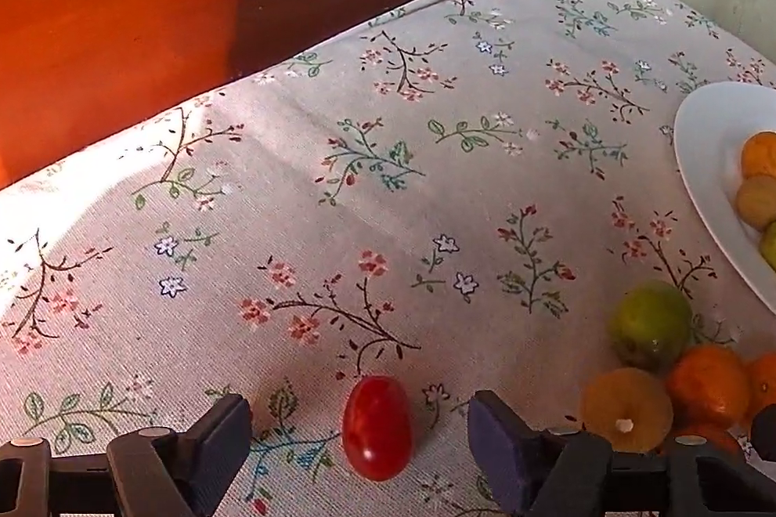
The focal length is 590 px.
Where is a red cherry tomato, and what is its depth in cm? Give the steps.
Position in the image: (377, 439)
Edge pixels: (377, 376), (377, 481)
Size in the image = 481 − 376 = 105 px
Actual size ≈ 3.0 cm
Distance from the camera = focal length × actual size ÷ size in the image = 590 × 3.0 ÷ 105 = 16.9 cm
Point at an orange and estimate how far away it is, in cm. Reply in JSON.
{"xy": [764, 155], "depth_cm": 23.2}
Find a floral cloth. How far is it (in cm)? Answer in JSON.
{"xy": [434, 201], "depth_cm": 23.2}
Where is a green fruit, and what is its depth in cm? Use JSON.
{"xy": [651, 322], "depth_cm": 17.8}
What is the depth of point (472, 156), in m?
0.252
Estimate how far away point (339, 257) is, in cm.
20.9
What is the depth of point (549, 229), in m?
0.228
